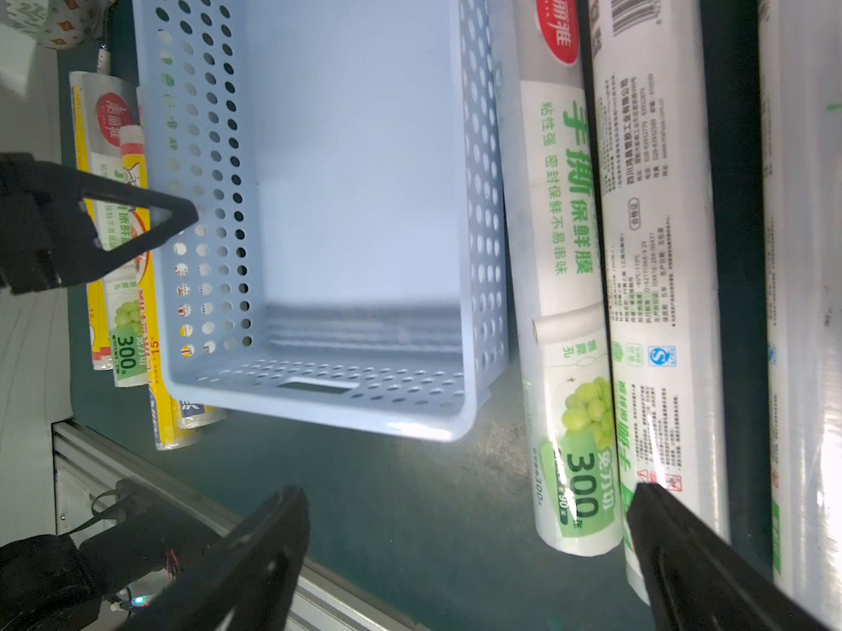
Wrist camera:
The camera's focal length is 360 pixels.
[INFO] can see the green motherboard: No.
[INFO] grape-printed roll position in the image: [575, 338]
